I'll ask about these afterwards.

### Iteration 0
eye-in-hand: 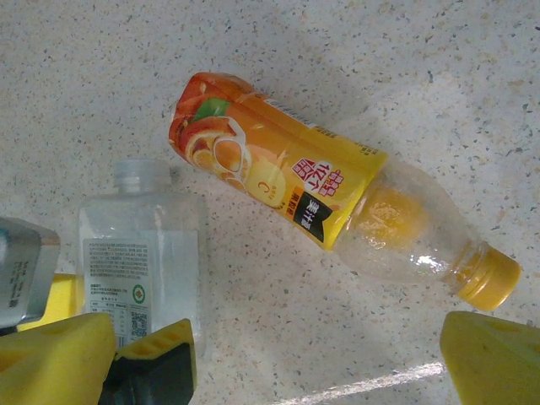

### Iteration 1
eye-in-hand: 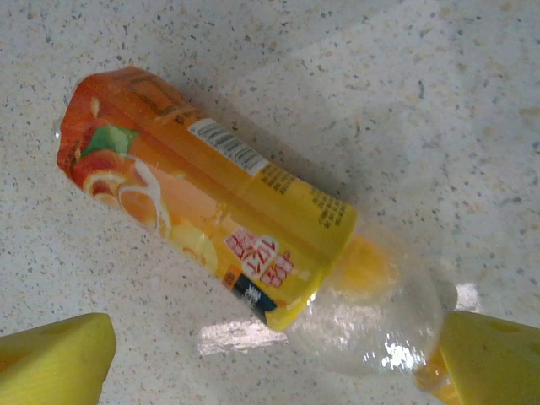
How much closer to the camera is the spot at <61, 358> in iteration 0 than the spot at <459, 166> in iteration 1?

3.2 in

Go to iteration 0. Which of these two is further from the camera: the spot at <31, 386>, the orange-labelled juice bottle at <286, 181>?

the orange-labelled juice bottle at <286, 181>

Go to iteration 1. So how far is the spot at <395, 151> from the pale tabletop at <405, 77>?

approx. 1.3 in

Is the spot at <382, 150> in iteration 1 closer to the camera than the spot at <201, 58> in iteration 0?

yes

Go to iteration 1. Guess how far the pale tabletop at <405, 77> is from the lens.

approx. 5.9 in

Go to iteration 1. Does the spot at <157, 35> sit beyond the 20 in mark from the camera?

no

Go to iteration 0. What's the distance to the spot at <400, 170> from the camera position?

approx. 6.4 in

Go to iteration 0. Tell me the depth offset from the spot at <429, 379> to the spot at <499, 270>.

approx. -2.0 in

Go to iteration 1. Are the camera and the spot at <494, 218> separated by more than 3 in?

yes

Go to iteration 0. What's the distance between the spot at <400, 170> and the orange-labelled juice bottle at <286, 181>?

approx. 2.2 in

